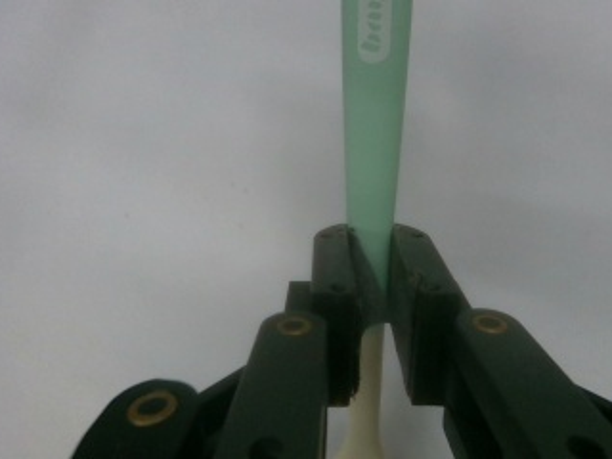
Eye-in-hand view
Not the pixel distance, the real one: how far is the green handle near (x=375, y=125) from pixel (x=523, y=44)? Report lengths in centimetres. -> About 11.1 centimeters.
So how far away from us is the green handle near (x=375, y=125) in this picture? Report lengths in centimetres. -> About 8.1 centimeters.
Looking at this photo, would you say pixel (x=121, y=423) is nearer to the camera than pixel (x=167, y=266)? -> Yes.
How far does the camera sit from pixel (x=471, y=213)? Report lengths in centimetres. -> About 14.9 centimeters.
